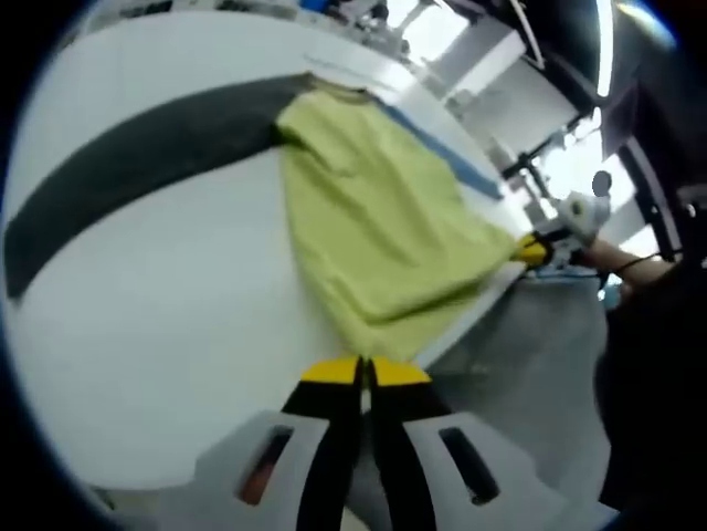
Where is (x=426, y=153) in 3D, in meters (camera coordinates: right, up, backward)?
(0.107, 0.176, -0.357)

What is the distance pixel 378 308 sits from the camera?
168 mm

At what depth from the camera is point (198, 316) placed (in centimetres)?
10.5

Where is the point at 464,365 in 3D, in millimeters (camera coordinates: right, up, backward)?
(100, -106, -200)

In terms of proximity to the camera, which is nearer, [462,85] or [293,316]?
[293,316]

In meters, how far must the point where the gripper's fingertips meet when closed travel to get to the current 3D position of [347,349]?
0.026

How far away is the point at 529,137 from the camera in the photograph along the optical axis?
3060 millimetres

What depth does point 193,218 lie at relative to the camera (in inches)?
4.93

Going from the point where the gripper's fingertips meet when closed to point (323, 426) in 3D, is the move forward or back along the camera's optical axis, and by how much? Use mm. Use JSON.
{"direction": "back", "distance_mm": 70}

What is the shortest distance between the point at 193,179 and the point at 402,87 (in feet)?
2.366

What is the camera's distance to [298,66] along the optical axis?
12.27 inches

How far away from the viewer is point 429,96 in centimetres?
77.5

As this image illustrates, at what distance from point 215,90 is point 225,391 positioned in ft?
0.972

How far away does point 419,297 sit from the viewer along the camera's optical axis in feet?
0.611

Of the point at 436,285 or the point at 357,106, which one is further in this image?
the point at 357,106

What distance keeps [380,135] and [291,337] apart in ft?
0.945

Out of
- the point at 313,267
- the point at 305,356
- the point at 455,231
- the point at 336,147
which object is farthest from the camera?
the point at 455,231

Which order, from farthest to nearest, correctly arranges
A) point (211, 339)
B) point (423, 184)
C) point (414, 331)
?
point (423, 184) → point (414, 331) → point (211, 339)

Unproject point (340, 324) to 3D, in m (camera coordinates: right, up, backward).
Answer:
(-0.015, -0.044, -0.153)

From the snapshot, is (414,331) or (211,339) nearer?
(211,339)

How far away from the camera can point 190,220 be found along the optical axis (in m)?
0.123

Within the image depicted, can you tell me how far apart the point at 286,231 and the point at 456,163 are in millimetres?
437

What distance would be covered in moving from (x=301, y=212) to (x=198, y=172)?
0.091 m

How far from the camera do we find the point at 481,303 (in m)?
0.265

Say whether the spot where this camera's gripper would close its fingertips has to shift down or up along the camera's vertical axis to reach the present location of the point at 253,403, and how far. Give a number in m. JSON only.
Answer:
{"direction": "down", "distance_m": 0.029}

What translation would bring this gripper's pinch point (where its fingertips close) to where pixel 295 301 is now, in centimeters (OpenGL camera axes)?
(-4.0, 2.3, -1.9)

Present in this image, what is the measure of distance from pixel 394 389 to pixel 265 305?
91 millimetres
